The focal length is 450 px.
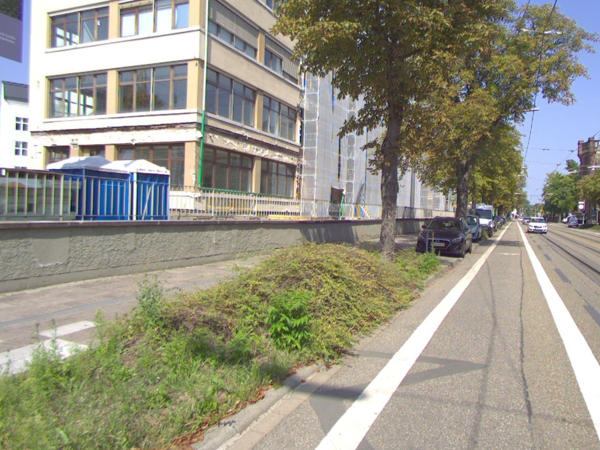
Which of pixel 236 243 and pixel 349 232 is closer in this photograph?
pixel 236 243

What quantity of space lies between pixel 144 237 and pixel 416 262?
617 centimetres

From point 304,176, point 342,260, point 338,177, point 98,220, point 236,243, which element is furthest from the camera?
point 338,177

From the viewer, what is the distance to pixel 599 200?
234 ft

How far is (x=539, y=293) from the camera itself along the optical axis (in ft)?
27.0

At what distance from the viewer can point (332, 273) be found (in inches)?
236

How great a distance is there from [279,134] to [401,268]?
27.5 metres

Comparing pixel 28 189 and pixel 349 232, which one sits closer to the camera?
pixel 28 189

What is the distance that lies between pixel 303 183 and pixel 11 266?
29.7 meters

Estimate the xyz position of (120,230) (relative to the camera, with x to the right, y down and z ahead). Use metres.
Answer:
(-3.22, 0.10, 8.42)

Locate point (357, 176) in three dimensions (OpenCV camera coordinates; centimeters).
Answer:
(516, -418, 3945)

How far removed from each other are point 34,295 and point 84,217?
69.5 inches

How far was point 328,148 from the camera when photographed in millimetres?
35529

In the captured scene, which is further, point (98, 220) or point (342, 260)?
point (98, 220)

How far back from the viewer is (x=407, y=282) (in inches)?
345

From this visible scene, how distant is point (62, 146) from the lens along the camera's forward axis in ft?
94.4

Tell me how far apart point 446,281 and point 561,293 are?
2.41 m

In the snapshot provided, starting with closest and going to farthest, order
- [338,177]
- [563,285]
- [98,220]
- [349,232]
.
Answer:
[98,220] < [563,285] < [349,232] < [338,177]

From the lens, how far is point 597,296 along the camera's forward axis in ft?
25.5

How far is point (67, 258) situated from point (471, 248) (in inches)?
621

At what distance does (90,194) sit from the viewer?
9221 millimetres

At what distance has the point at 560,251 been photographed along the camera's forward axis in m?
18.5

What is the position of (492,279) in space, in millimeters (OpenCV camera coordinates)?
(4458, 1202, 10049)
